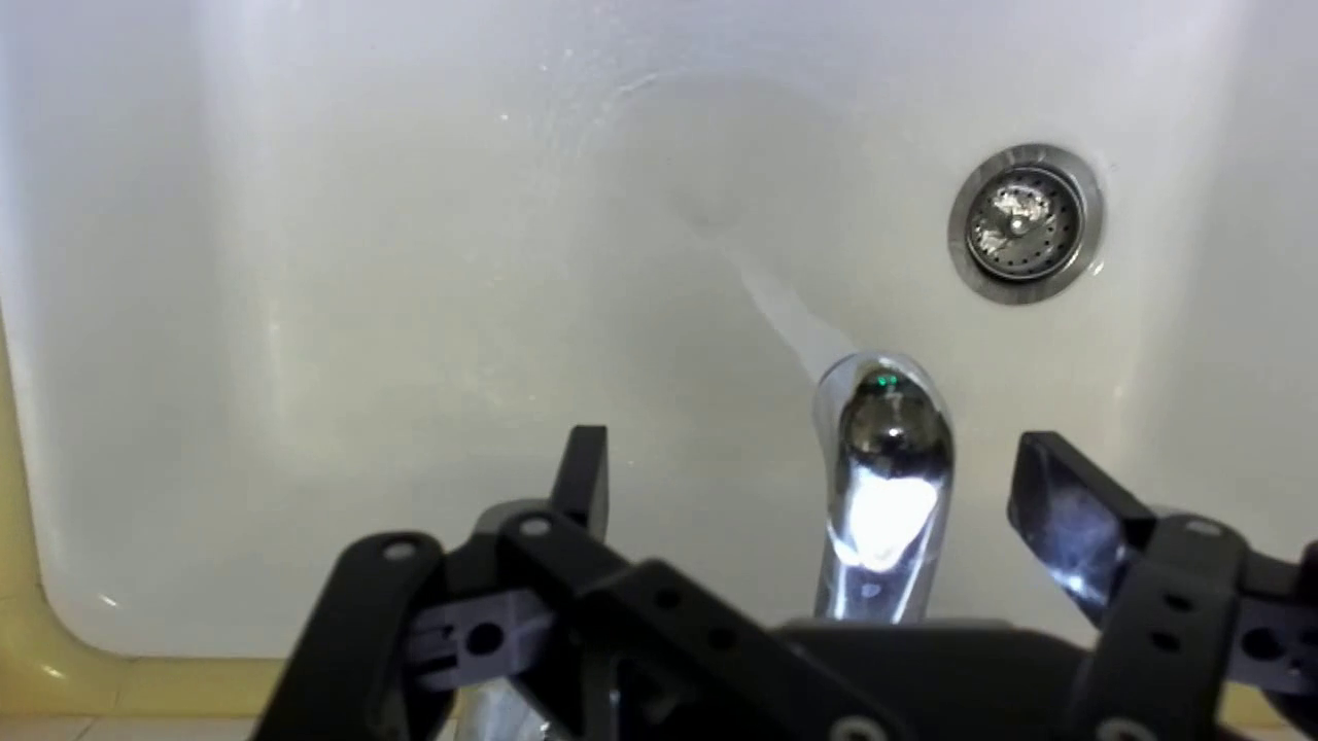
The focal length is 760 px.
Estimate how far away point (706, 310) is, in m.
0.54
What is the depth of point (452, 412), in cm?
54.0
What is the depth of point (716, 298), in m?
0.54
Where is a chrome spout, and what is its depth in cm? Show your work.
Location: (880, 410)
Edge pixels: (828, 488), (952, 487)
Size in the image = √((952 - 828)² + (488 - 487)²) = 124 px
Real size ≈ 2.8 cm
Depth = focal length · real size / size in the image = 760 · 2.8 / 124 = 17.2 cm
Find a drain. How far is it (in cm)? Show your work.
Location: (1027, 209)
Edge pixels: (1009, 303), (1040, 145)
Size in the image = √((1040 - 1009)² + (303 - 145)²) = 161 px
Real size ≈ 11.0 cm
Depth = focal length · real size / size in the image = 760 · 11.0 / 161 = 51.9 cm
